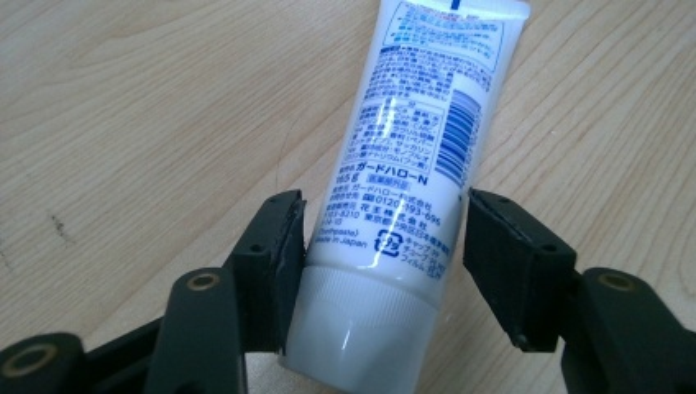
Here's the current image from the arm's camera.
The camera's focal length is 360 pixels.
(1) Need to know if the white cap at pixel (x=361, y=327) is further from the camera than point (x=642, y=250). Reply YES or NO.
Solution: NO
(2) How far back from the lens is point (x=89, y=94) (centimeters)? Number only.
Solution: 15.4
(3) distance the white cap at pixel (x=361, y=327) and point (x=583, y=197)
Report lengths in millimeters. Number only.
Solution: 98
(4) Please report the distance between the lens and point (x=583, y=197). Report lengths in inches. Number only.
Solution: 5.0
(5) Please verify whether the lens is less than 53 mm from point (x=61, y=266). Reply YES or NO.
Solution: NO
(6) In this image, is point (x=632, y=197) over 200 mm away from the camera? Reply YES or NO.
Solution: NO
